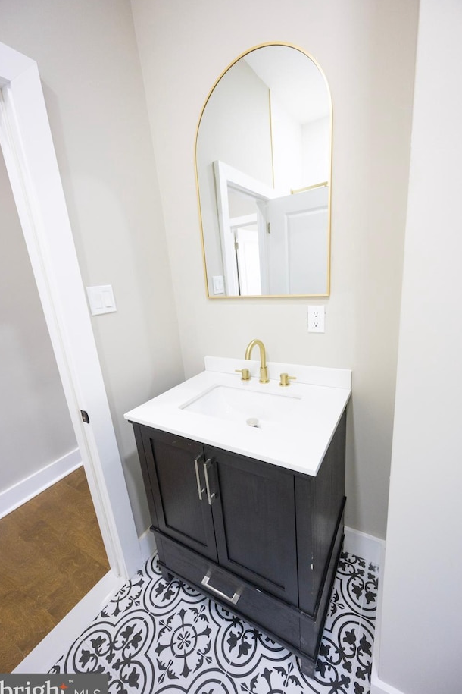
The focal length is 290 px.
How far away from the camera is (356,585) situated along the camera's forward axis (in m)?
1.29

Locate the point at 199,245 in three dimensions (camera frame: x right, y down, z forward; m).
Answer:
(-0.15, -0.50, 1.42)

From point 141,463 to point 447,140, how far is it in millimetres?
1351

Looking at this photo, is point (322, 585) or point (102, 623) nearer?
point (322, 585)

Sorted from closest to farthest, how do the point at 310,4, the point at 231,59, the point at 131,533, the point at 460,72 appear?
1. the point at 460,72
2. the point at 310,4
3. the point at 231,59
4. the point at 131,533

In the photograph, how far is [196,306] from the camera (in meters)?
1.52

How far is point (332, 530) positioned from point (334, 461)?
1.07ft

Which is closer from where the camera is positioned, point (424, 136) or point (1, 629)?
point (424, 136)

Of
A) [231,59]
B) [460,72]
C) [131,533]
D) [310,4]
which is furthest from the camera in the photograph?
[131,533]

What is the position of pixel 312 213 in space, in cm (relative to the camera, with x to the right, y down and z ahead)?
(32, -52, 113)

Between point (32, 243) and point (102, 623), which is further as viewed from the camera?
point (102, 623)

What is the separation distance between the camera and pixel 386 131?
37.3 inches

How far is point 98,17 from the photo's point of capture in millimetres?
1135

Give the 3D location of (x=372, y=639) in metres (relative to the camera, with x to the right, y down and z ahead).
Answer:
(0.54, 1.12, 1.10)

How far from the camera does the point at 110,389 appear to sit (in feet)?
4.22

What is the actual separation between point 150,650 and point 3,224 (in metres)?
2.36

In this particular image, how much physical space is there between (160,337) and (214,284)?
0.40 metres

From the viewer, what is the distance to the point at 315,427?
955 mm

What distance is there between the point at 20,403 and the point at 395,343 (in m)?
2.28

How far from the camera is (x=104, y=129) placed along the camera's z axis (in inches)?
46.8

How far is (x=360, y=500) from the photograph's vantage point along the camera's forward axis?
1347 millimetres

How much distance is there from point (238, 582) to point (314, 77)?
184 cm

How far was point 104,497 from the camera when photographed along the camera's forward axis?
1293 millimetres
